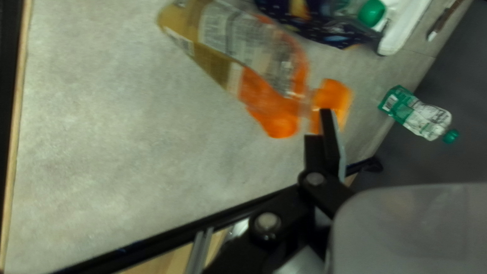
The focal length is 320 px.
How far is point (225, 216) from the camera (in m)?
0.48
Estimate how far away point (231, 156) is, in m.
0.42
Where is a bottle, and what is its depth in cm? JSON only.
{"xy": [423, 118], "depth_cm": 64.7}
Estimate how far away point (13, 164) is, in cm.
23.4
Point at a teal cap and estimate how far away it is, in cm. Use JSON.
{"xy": [373, 10], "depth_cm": 34.9}
